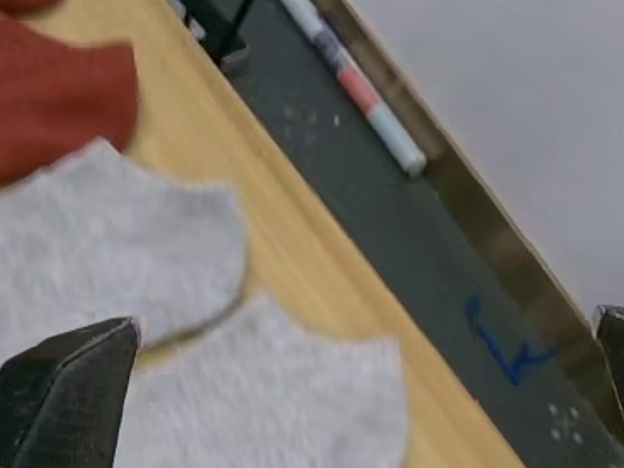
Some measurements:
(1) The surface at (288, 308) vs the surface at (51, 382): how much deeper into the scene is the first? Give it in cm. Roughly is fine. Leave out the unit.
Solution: 20
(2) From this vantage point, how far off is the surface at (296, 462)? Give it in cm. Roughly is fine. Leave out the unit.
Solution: 24
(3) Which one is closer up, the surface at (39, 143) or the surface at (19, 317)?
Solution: surface at (19, 317)
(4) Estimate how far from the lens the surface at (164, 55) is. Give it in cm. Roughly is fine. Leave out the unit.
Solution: 33
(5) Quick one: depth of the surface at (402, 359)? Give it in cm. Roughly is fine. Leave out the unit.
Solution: 27
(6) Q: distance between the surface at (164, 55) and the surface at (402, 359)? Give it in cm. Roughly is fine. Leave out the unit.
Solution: 19
